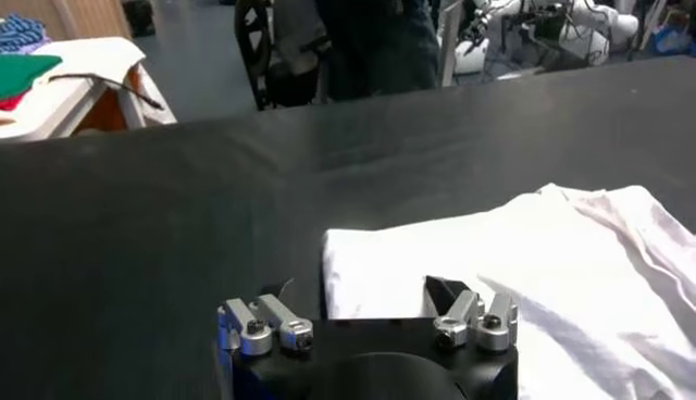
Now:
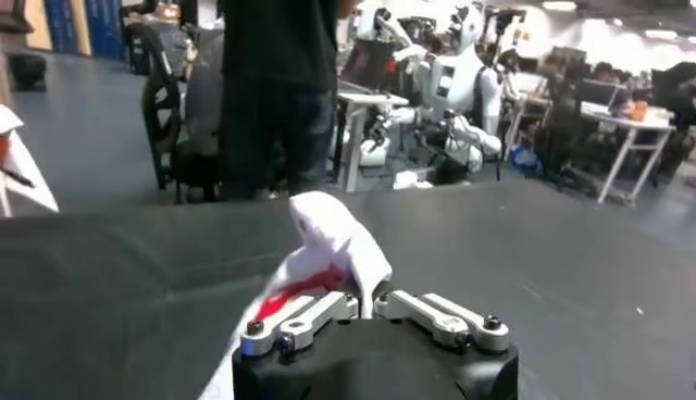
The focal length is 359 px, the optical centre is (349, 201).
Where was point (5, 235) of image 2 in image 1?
[150, 140]
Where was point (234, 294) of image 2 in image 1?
[337, 180]
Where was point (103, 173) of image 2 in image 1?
[211, 103]
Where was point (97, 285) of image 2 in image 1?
[222, 175]
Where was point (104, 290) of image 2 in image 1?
[229, 179]
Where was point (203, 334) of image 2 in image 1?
[314, 212]
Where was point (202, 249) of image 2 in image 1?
[305, 144]
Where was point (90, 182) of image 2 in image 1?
[202, 112]
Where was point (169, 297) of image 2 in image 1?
[281, 183]
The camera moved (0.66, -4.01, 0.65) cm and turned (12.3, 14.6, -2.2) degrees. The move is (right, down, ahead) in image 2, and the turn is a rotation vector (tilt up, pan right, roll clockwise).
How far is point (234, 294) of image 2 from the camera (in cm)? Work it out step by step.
Same point in image 1: (337, 180)
Lens distortion: small
Without the rotation = (337, 180) rotated by (-12.3, -14.6, 2.2) degrees = (241, 256)
Shift in y = 256 - 294 = -38 px
Pixels from centre = 256 - 201 = 55 px
Depth = (focal length * move down - pixels from centre * move ahead) / shift = (359 * (-4.01) - 55 * 0.65) / (-38) = (-1439.59 - 35.75) / (-38) = -1475.34 / (-38) = 38.8 cm
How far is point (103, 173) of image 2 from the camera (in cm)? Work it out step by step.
Same point in image 1: (211, 103)
Lens distortion: small
Without the rotation = (211, 103) rotated by (-12.3, -14.6, 2.2) degrees = (103, 167)
Shift in y = 167 - 173 = -6 px, too small to triangulate
Depth by eye ≈ 217.5 cm
